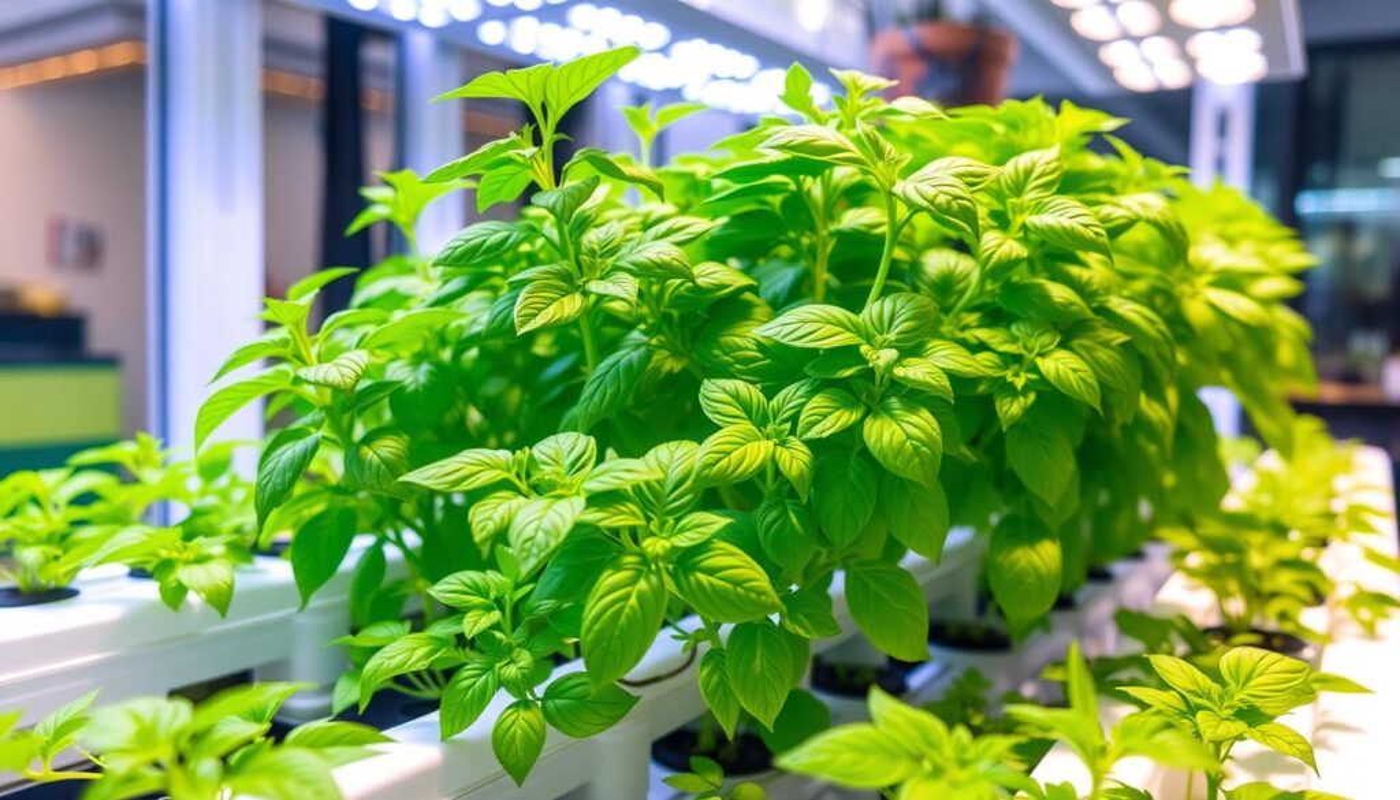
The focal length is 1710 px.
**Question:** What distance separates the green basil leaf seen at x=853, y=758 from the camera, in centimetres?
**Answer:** The depth is 79.9 cm.

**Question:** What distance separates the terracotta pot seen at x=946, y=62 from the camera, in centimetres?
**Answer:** The depth is 159.9 cm.

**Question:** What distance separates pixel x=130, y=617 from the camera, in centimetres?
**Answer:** The depth is 100.3 cm.

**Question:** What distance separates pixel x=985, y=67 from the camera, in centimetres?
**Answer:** The depth is 160.9 cm.

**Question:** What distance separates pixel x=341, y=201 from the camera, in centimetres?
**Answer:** The depth is 165.9 cm.

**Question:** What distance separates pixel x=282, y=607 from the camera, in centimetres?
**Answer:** The depth is 105.9 cm.

